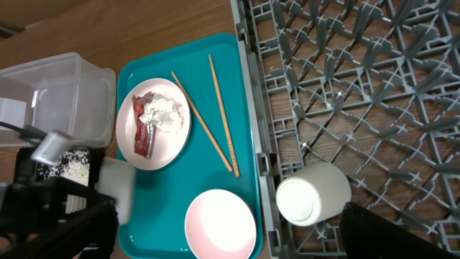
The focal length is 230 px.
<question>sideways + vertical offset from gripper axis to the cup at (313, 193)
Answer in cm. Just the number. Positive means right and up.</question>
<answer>9.3, -9.9</answer>
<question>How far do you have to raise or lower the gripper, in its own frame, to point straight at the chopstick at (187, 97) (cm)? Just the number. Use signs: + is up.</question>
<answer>-6.6</answer>
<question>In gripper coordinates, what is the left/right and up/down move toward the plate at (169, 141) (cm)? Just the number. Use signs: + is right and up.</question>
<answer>-11.8, -14.5</answer>
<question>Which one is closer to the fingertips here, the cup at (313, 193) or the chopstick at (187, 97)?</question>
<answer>cup</answer>
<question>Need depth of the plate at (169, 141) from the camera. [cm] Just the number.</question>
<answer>46.5</answer>
